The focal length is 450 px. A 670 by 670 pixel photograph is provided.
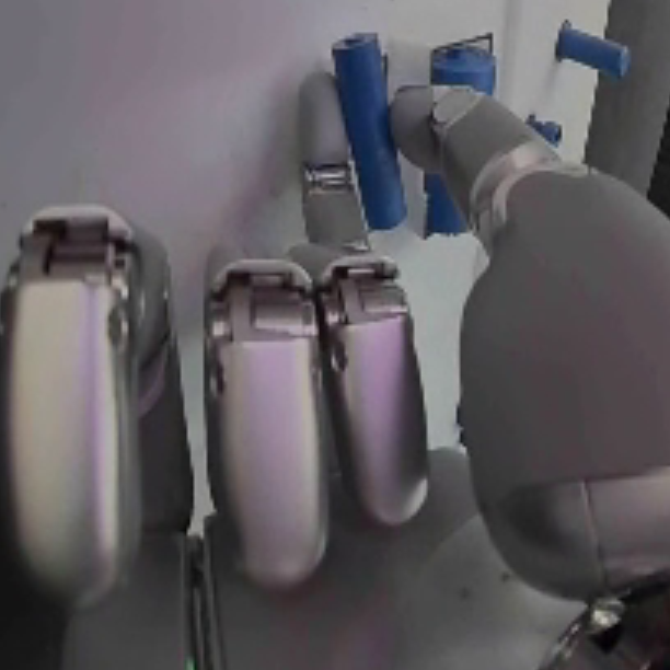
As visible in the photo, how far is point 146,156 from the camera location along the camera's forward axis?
115 millimetres

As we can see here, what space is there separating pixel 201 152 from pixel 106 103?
0.031 meters

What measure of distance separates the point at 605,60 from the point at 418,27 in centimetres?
12.5

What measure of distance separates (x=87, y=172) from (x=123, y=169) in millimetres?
10

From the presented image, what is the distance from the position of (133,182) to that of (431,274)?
0.514ft

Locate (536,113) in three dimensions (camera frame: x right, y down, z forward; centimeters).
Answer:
(11.7, -10.2, 22.4)

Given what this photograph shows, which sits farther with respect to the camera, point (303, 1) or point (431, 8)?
point (431, 8)

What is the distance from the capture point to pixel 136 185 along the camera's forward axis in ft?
0.384

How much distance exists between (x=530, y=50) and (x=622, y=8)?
0.623 feet

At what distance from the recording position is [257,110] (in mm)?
129

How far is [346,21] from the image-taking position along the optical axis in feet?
0.433

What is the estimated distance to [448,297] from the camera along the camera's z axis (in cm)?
25.0

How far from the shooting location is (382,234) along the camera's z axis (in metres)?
0.189

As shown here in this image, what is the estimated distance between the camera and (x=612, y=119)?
346 millimetres

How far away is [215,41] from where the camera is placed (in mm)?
111

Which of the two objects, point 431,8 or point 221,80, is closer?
point 221,80

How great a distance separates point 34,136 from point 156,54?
0.036 m

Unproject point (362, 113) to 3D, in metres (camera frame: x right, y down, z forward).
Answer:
(0.007, -0.054, 0.127)

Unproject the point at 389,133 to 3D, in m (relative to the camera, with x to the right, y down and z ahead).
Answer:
(0.016, -0.050, 0.131)

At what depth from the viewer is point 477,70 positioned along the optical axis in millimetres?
139
